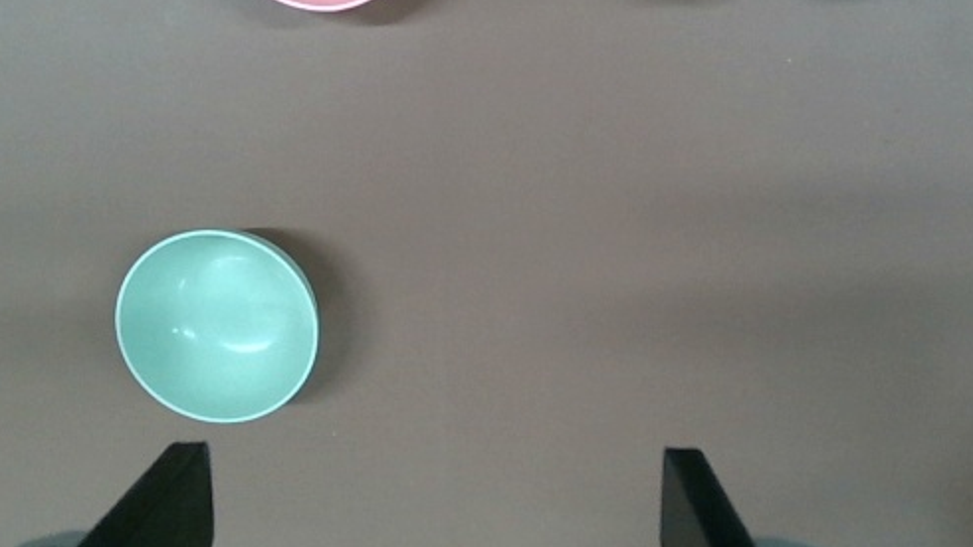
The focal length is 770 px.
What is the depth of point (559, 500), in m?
0.584
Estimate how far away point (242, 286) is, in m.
0.550
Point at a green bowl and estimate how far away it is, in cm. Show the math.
Location: (215, 310)
Edge pixels: (115, 326), (316, 326)
Apparent size = 316 − 115 = 201 px
Actual size ≈ 13.3 cm
Depth = focal length × actual size ÷ apparent size = 770 × 13.3 ÷ 201 = 51.0 cm
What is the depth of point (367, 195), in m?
0.543
